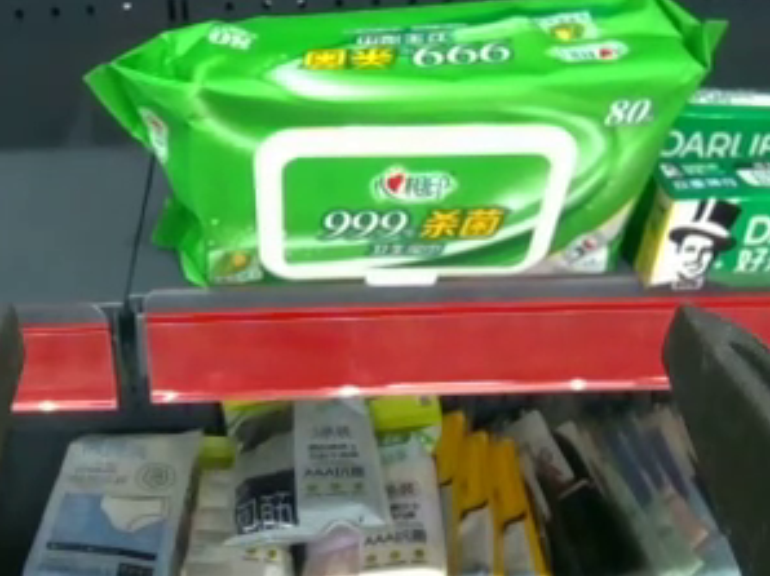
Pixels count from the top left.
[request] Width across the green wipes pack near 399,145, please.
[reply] 11.3 cm
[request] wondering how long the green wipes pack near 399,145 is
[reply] 20.0 cm
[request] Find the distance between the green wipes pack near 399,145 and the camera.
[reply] 31.5 cm
